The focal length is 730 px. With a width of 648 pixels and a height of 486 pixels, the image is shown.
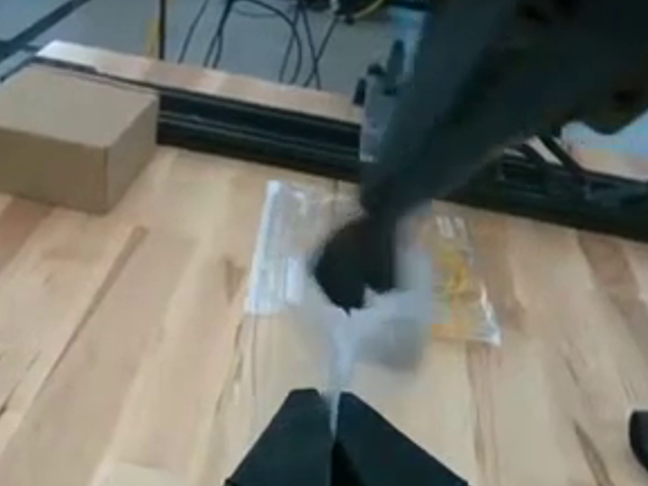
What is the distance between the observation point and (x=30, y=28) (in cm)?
293.5

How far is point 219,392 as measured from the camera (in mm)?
369

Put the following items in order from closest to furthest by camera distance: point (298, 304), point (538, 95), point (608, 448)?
point (538, 95)
point (608, 448)
point (298, 304)

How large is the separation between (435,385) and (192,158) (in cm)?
28.0

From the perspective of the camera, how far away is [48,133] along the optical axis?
46.6 centimetres

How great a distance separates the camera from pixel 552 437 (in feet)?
1.28

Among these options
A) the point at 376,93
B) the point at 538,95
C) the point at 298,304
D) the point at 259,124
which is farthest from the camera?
the point at 376,93

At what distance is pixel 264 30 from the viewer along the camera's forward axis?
121.16 inches

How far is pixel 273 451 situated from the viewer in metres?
0.08

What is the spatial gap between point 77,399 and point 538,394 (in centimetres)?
25.3

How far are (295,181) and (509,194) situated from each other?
0.551 feet

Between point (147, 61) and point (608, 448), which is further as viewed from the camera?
point (147, 61)

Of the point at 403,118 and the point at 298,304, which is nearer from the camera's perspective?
the point at 403,118

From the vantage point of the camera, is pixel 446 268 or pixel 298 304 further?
pixel 446 268

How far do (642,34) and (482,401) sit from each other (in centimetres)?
27.8

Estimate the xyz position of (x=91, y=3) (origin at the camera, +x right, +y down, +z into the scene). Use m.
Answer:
(-1.067, -1.091, 3.332)

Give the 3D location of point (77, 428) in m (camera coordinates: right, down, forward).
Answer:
(-0.116, 0.087, 0.330)

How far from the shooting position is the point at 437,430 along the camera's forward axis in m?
0.38

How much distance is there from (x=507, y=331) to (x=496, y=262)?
82 millimetres

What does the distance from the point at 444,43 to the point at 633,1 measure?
0.04 meters

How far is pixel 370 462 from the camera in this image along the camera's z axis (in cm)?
7.9

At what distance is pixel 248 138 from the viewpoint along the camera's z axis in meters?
0.59

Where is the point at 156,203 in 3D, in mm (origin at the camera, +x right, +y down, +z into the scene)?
(-120, -28, 513)
